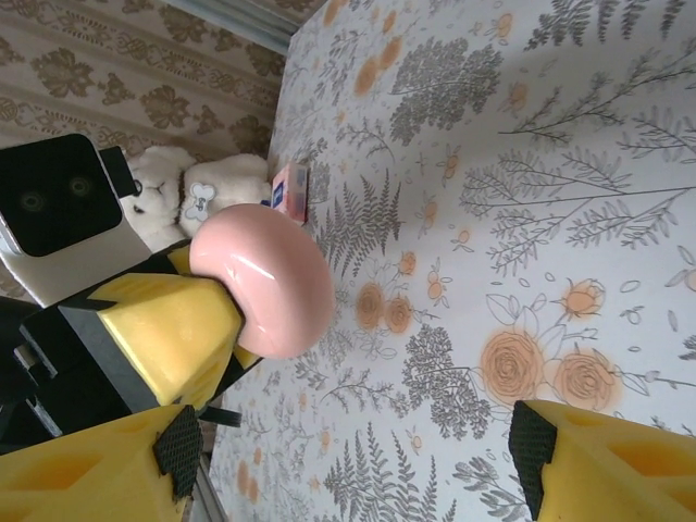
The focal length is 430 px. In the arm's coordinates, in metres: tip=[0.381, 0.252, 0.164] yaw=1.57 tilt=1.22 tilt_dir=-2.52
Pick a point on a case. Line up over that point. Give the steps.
Case: at (266, 283)
Spot straight below the gripper: (673, 428)
Error right in the image ≈ -0.016 m
Error up in the image ≈ 0.035 m
Image right, in the arm's axes = (cos(yaw), sin(yaw)) = (cos(1.57), sin(1.57)) = (0.001, 1.000)
Image up, in the arm's axes = (-sin(yaw), cos(yaw)) = (-1.000, 0.001)
Move = error right × image right + error up × image up = -0.016 × (0.001, 1.000) + 0.035 × (-1.000, 0.001) = (-0.035, -0.016) m
New position = tip + move = (0.381, 0.252) + (-0.035, -0.016) = (0.346, 0.236) m
Distance to move = √((-0.035)² + (-0.016)²) = 0.038 m
Lined up before the move (within 0.02 m)? 0.038 ≥ 0.02, so no
